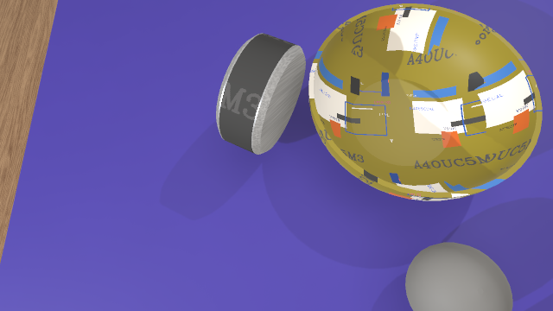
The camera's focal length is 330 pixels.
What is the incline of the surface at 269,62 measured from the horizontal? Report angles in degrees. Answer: 1°
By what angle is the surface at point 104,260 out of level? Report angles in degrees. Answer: 0°
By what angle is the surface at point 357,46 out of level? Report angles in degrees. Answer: 56°
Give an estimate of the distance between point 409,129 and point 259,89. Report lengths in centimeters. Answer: 14 cm
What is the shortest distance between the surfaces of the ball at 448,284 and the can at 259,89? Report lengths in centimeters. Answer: 13 cm
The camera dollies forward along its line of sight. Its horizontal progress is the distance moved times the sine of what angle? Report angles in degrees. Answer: 22°
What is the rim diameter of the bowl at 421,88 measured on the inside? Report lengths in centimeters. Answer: 15 cm
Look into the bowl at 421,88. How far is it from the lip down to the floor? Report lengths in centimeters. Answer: 5 cm
